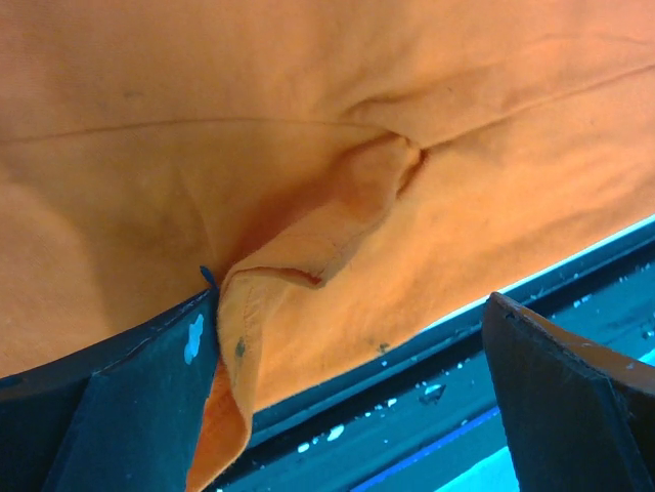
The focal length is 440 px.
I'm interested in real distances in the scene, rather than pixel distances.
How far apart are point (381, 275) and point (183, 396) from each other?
0.10 meters

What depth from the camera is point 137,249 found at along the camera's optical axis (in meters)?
0.14

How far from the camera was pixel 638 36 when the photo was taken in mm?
199

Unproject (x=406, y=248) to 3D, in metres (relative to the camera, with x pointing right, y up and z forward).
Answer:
(0.035, -0.001, 0.195)

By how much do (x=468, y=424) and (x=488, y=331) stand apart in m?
0.19

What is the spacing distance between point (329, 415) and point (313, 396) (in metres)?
0.02

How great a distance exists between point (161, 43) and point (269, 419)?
176 mm

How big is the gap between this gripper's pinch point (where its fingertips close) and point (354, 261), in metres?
0.04

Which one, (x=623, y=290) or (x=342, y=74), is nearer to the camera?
(x=342, y=74)

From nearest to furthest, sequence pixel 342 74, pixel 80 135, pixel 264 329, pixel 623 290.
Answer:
1. pixel 80 135
2. pixel 342 74
3. pixel 264 329
4. pixel 623 290

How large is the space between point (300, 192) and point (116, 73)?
67mm

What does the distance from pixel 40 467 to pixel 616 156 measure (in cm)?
27.3

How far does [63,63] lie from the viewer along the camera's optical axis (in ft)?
0.37

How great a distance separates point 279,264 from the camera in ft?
0.50

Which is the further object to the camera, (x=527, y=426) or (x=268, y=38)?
(x=268, y=38)

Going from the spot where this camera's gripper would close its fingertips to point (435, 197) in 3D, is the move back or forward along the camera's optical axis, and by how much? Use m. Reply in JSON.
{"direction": "forward", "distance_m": 0.039}

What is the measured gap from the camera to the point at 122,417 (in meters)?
0.09

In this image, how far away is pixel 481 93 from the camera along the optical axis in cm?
17.4

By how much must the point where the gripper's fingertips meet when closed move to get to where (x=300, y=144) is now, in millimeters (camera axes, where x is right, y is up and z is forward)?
(-17, 54, 3)

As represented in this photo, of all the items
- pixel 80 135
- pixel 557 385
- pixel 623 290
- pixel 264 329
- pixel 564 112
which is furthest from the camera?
pixel 623 290

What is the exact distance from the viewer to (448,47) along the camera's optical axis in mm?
158

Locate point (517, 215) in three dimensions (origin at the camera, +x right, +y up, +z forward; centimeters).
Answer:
(9.6, 1.5, 21.8)

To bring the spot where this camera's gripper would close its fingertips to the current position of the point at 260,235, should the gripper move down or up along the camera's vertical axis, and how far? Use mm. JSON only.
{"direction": "up", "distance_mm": 23}

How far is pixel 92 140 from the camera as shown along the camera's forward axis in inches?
4.89

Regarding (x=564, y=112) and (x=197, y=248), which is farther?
(x=564, y=112)

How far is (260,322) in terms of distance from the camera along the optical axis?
17.1cm

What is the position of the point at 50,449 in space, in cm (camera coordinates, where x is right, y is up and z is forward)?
(-4.1, -3.0, 6.8)
